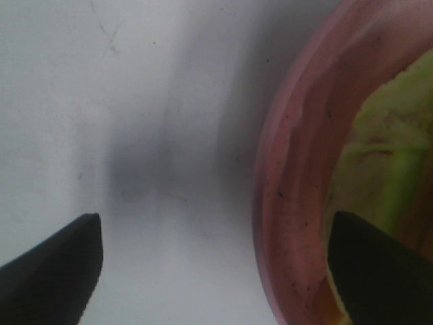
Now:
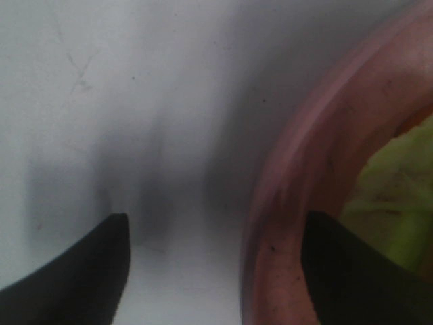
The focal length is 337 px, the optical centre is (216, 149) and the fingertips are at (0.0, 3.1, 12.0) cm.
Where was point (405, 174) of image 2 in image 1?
[395, 116]
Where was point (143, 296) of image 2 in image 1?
[168, 241]
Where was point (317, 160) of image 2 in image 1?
[317, 109]
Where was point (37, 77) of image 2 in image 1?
[75, 44]
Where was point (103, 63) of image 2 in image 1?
[128, 31]
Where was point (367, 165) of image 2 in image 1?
[361, 110]
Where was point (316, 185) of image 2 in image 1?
[317, 132]
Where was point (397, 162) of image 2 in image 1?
[387, 105]
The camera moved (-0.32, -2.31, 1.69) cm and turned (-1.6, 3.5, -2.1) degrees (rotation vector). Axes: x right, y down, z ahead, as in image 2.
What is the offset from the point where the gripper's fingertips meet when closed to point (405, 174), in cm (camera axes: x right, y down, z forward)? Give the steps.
Same point in image 1: (395, 116)
Lens distortion: small
Corrected for the turn = (395, 116) rotated by (1.6, -3.5, 2.1) degrees = (371, 114)
Shift in y = 114 − 174 = -60 px
Pixels from centre = 114 − 149 = -35 px
Depth = (focal length × move down − pixels from centre × move ahead) / shift = (337 × (-2.31) − (-35) × 1.69) / (-60) = (-778.47 − (-59.15)) / (-60) = -719.32 / (-60) = 12.0 cm
Right of the camera = (x − centre x) × depth / focal length = (405 − 216) × 12.0 / 337 = 6.7 cm
Down from the camera = (y − centre y) × depth / focal length = (174 − 149) × 12.0 / 337 = 0.9 cm
Offset = (right, down, depth) − fingertips = (6.7, 0.9, 12.0) − (0.0, 3.1, 12.0) = (6.7, -2.2, 0.0) cm
Would the fingertips close on that exact spot? no
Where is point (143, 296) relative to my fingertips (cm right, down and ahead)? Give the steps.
Same point in image 1: (168, 241)
Lens distortion: small
Corrected for the turn = (168, 241) rotated by (1.6, -3.5, 2.1) degrees = (144, 230)
Shift in y = 230 − 296 = -66 px
Pixels from centre = 230 − 149 = 81 px
Depth = (focal length × move down − pixels from centre × move ahead) / shift = (337 × (-2.31) − 81 × 1.69) / (-66) = (-778.47 − 136.89) / (-66) = -915.36 / (-66) = 13.9 cm
Right of the camera = (x − centre x) × depth / focal length = (143 − 216) × 13.9 / 337 = -3.0 cm
Down from the camera = (y − centre y) × depth / focal length = (296 − 149) × 13.9 / 337 = 6.1 cm
Offset = (right, down, depth) − fingertips = (-3.0, 6.1, 13.9) − (0.0, 3.1, 12.0) = (-3.0, 3.0, 1.9) cm
Would the fingertips close on that exact spot? no
